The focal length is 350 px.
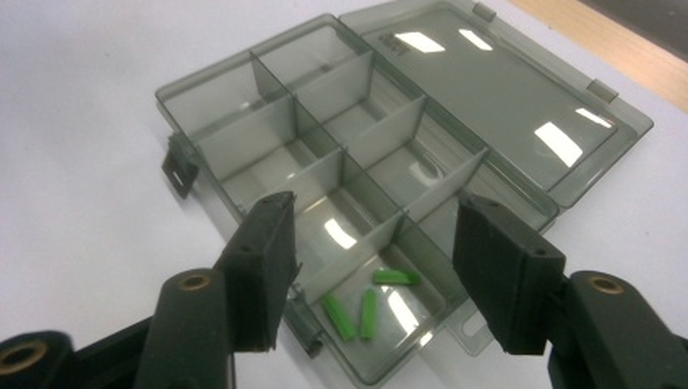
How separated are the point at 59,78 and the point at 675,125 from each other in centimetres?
45.7

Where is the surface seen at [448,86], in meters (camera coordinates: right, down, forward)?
(0.080, -0.082, 0.266)

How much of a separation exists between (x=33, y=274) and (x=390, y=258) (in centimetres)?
19.6

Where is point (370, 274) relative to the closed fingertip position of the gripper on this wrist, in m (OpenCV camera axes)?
(0.006, 0.038, 0.083)

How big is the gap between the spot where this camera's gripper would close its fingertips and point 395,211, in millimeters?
68

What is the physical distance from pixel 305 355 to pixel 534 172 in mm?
180

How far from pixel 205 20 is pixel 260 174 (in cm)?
16.7

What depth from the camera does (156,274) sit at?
192mm

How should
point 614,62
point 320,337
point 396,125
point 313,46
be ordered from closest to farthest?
point 320,337 < point 396,125 < point 313,46 < point 614,62

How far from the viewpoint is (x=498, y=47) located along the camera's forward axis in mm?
284

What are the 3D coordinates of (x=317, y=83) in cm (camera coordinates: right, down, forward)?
(-1.6, -6.7, 21.1)

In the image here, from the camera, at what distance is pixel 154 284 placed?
19.0 centimetres

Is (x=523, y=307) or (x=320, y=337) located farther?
(x=320, y=337)

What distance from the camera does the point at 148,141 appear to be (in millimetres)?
235

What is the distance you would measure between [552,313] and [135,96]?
284 mm

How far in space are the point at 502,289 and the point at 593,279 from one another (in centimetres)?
1.7

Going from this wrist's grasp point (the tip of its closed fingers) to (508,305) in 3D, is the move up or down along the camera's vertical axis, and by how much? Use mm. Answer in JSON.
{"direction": "down", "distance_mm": 17}

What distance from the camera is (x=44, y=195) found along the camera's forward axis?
21.4 centimetres

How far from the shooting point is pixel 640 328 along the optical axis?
0.053m

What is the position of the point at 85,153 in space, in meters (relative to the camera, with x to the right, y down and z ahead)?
(-0.169, -0.027, 0.229)

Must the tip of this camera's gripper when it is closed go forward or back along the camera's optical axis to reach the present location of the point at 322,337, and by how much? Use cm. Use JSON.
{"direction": "forward", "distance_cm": 3.3}

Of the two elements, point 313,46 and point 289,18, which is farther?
point 289,18

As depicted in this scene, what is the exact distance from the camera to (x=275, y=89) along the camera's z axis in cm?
22.3

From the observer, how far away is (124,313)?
18.2 centimetres

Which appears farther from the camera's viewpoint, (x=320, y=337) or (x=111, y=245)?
(x=111, y=245)

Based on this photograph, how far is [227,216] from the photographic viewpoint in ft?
0.692

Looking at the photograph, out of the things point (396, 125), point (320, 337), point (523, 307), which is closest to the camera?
point (523, 307)
